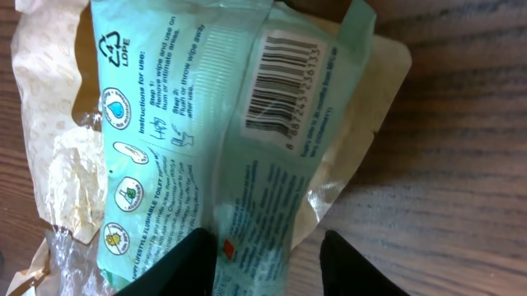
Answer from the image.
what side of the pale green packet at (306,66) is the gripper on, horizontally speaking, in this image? left
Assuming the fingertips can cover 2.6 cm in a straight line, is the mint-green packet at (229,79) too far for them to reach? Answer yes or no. Yes
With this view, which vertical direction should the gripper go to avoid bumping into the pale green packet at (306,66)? down
